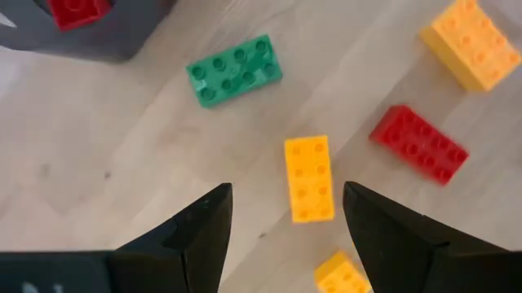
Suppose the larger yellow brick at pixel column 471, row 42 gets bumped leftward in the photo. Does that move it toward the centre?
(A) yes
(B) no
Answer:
A
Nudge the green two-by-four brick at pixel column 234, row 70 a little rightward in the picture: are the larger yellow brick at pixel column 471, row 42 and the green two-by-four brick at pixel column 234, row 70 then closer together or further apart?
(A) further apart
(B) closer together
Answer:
B
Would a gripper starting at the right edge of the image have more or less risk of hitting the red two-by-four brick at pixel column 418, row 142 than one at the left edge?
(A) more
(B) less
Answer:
A
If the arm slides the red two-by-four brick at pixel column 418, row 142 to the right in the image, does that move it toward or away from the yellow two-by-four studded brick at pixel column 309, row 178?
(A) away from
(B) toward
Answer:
A
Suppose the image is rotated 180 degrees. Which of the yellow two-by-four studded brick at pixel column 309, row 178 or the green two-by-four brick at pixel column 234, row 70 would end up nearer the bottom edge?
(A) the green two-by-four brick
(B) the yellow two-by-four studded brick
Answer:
A
